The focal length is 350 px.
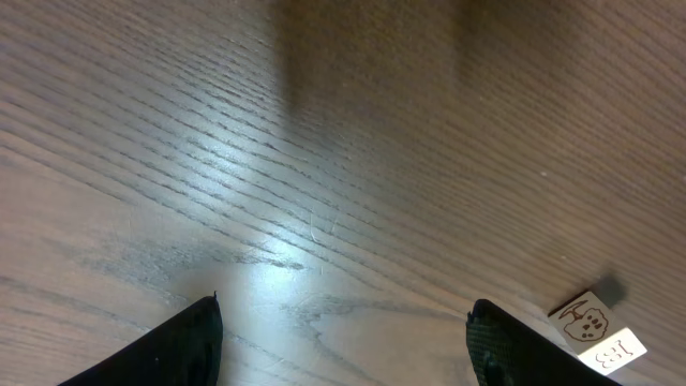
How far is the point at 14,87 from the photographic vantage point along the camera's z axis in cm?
13.8

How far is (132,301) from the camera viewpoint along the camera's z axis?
0.187m

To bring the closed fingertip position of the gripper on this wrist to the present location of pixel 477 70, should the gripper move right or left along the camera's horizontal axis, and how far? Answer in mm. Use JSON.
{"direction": "right", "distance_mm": 58}

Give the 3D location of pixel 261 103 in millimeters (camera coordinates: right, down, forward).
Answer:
(-36, -39, 149)

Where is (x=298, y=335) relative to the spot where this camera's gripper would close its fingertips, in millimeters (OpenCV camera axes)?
(-27, 51, 112)

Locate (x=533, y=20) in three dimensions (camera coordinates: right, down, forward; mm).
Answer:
(78, -72, 143)

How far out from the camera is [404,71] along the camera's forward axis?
0.148 m

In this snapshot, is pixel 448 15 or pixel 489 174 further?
pixel 489 174

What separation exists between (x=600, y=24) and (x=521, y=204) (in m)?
0.086

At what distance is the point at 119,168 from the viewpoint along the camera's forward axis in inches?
6.13

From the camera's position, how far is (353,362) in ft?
0.726

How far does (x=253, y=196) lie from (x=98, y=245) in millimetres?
83

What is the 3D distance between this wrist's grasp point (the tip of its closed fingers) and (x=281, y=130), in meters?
0.090

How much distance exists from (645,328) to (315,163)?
24.8cm

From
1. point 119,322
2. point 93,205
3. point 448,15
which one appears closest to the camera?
point 448,15

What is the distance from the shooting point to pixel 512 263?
0.647 feet

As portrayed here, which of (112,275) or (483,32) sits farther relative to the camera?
(112,275)

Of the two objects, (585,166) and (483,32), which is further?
(585,166)

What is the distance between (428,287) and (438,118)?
0.320 feet

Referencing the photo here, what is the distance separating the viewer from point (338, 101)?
0.151 metres

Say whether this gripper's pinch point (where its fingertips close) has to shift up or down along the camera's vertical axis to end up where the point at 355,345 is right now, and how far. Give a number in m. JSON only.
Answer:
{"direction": "down", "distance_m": 0.060}

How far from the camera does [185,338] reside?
0.251ft

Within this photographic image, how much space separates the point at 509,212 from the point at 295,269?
0.385ft

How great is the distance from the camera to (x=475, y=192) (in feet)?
0.575

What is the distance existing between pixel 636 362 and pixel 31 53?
0.389 m

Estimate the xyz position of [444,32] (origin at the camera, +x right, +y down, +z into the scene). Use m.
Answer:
(0.041, -0.066, 0.142)

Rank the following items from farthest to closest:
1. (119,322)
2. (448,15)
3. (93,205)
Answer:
(119,322), (93,205), (448,15)
